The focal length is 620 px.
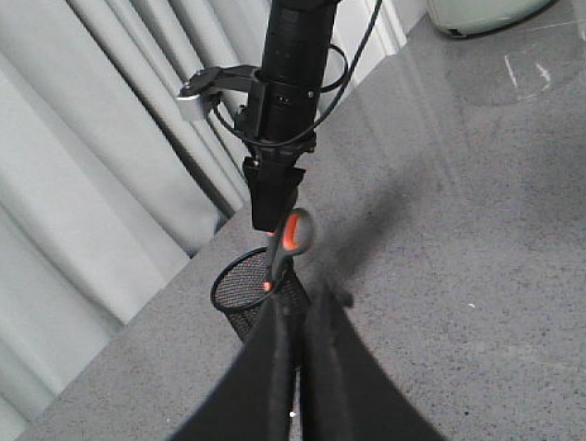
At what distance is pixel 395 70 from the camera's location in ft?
3.797

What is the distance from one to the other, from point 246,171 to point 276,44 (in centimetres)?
11.5

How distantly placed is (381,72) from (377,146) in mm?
297

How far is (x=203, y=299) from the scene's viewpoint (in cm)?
80.2

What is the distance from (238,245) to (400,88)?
0.426 m

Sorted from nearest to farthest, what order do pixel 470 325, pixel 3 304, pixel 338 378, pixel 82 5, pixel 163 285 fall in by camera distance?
pixel 338 378 → pixel 470 325 → pixel 3 304 → pixel 82 5 → pixel 163 285

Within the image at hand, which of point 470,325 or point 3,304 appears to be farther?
point 3,304

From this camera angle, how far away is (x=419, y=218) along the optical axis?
0.743 meters

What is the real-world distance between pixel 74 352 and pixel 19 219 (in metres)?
0.172

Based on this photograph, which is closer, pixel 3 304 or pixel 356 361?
pixel 356 361

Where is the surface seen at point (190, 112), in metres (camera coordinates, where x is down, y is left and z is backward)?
(-0.093, 0.088, -0.531)

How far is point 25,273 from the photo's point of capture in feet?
2.394

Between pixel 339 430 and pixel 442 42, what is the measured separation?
1.189 metres

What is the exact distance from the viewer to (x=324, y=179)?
0.923 meters

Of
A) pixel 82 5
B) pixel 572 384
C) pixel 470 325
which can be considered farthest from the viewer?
pixel 82 5

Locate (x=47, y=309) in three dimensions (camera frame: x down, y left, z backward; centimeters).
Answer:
(10.3, 28.6, -74.8)

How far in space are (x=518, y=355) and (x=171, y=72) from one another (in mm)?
597

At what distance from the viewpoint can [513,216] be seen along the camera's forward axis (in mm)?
674

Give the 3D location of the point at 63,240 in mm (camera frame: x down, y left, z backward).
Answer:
(23, 276, -766)

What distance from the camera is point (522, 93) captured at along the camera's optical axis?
881 mm

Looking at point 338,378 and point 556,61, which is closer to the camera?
point 338,378

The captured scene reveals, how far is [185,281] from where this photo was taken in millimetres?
855

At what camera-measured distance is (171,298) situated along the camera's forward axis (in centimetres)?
83.8
